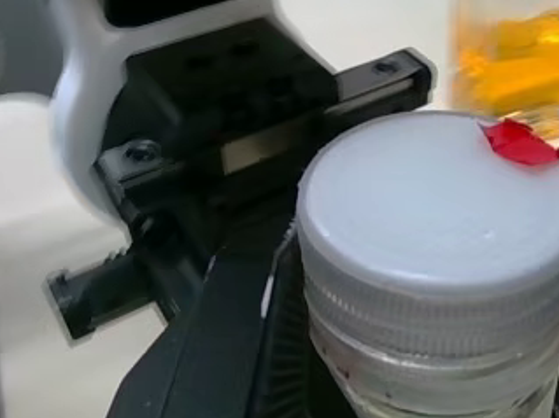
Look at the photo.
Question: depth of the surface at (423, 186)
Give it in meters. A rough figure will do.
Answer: approximately 0.08 m

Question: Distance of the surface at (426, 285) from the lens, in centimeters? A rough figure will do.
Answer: approximately 7 cm

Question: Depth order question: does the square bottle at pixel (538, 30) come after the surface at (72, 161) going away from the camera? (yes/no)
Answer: yes

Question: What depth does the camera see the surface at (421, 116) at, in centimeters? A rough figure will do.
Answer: approximately 10 cm

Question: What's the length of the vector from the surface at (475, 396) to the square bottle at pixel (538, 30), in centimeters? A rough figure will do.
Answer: approximately 34 cm

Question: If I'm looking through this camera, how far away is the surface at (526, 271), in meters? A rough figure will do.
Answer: approximately 0.07 m

